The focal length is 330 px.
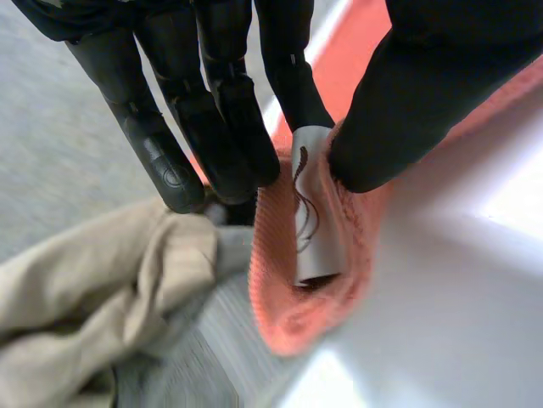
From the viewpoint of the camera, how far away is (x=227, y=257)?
26.7 centimetres

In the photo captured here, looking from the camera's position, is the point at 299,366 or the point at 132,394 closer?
the point at 299,366

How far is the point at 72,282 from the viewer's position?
8.40 inches

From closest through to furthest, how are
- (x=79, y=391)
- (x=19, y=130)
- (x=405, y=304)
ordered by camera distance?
(x=405, y=304) → (x=79, y=391) → (x=19, y=130)

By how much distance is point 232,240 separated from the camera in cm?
26.8

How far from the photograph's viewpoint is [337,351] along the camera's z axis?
183 mm

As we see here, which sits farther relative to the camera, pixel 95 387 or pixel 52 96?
pixel 52 96

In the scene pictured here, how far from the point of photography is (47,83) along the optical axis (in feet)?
1.710

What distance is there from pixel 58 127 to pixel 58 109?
0.028 meters

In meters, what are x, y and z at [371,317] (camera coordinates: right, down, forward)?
(0.054, 0.060, 0.180)

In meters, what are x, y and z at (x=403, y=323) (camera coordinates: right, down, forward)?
(0.066, 0.059, 0.167)

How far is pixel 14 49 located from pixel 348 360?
626 millimetres

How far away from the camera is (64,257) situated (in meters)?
0.214

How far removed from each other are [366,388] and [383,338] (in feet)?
0.082

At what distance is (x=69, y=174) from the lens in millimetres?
548

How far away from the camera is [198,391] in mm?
210

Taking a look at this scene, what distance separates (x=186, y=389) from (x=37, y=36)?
57.2 cm

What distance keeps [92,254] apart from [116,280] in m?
0.025

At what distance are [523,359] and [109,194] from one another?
0.592 m

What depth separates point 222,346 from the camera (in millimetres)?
221

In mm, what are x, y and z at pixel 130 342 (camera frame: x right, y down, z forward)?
(-96, 92, 224)

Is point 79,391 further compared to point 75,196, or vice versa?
point 75,196

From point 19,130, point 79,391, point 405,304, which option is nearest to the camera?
point 405,304
